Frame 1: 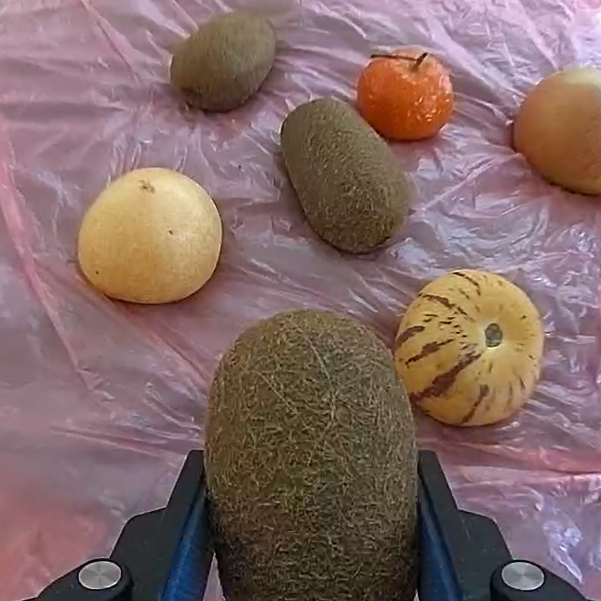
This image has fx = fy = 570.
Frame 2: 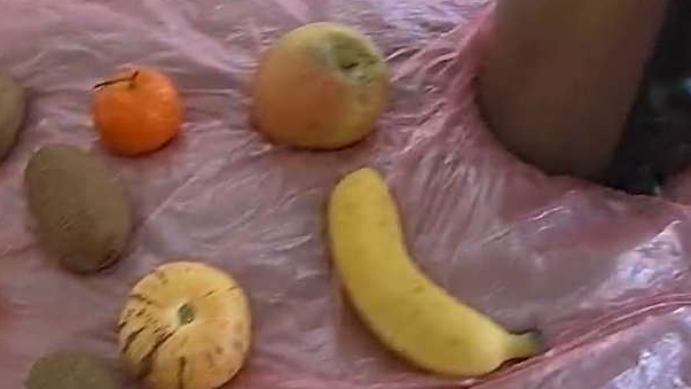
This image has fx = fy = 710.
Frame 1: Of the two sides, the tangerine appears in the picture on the right.
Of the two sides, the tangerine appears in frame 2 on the left.
